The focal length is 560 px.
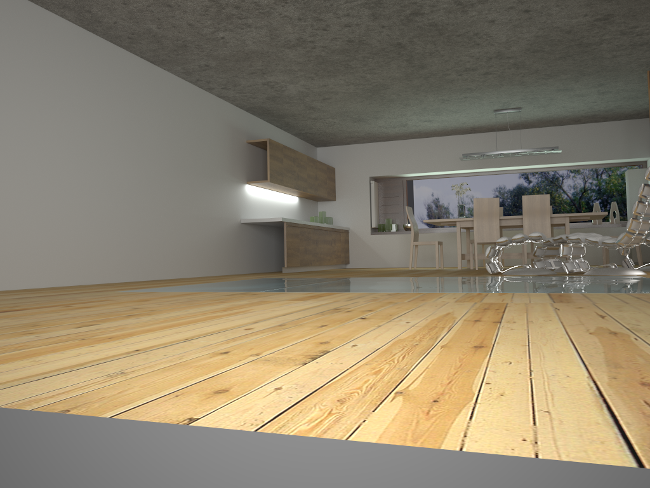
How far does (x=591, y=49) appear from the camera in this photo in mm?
6222

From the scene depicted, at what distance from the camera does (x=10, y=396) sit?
2.91 feet

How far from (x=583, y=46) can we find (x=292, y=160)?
4.63 metres

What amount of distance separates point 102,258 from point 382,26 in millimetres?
3558

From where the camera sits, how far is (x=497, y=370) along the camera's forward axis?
1015mm

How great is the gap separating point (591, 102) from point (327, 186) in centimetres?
474

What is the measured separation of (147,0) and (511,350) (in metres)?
4.67

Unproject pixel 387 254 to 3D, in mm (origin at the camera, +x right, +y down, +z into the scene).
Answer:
(1205, 527, 10843)

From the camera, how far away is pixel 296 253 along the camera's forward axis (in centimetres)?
856

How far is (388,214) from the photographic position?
1125 centimetres

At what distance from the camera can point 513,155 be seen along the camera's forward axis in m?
8.66

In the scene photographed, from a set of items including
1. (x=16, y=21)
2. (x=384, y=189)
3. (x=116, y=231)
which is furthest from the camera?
(x=384, y=189)

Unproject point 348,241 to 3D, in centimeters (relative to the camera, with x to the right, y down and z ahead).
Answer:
(45, 28, 1105)

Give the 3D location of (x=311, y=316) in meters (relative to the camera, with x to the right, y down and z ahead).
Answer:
(-0.05, 0.32, 2.02)

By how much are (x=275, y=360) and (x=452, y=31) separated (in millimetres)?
5190

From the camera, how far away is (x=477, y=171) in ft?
35.0

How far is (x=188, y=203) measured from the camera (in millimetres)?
6987

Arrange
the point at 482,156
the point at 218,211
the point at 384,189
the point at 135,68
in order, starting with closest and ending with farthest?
the point at 135,68 → the point at 218,211 → the point at 482,156 → the point at 384,189

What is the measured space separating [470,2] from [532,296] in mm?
3227

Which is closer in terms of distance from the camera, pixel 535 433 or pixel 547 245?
pixel 535 433

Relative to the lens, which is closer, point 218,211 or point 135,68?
point 135,68

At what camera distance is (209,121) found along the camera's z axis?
296 inches

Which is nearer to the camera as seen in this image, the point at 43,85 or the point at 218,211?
the point at 43,85
